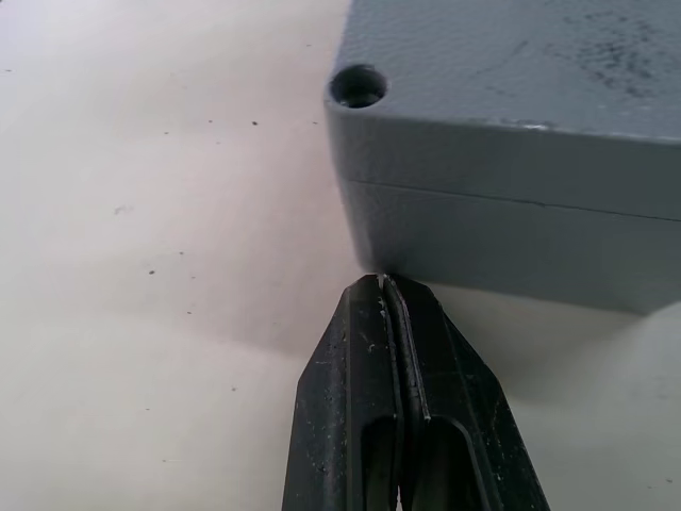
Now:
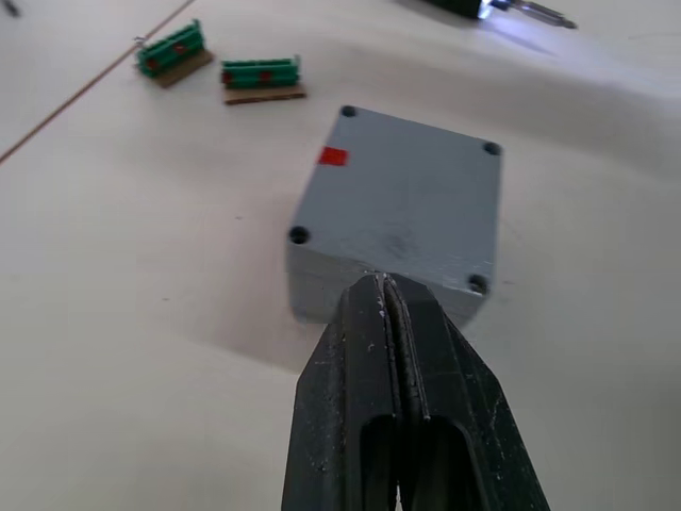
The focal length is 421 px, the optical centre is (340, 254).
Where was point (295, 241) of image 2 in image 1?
[351, 104]
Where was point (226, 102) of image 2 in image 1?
out of view
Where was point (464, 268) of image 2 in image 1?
out of view
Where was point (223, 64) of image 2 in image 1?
out of view
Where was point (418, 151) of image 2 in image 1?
out of view
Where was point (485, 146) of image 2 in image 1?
out of view
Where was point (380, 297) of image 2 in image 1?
on the gripper
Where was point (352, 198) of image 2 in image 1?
out of view
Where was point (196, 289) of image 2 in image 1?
[204, 244]
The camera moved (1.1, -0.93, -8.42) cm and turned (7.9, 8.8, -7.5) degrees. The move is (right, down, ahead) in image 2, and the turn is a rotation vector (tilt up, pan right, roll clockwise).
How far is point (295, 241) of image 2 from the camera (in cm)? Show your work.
Same point in image 1: (351, 104)
Lens distortion: small
Without the rotation = (351, 104) rotated by (-7.9, -8.8, 7.5) degrees = (302, 165)
Disparity in y = 165 - 241 = -76 px
Pixels from centre = 165 - 254 = -89 px
Depth = (focal length × move down - pixels from centre × move ahead) / disparity = (421 × (-0.93) - (-89) × (-8.42)) / (-76) = (-391.53 - 749.38) / (-76) = -1140.91 / (-76) = 15.0 cm
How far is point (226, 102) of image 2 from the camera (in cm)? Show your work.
Same point in image 1: out of view, so can't triangulate
Estimated depth ≈ 25.6 cm
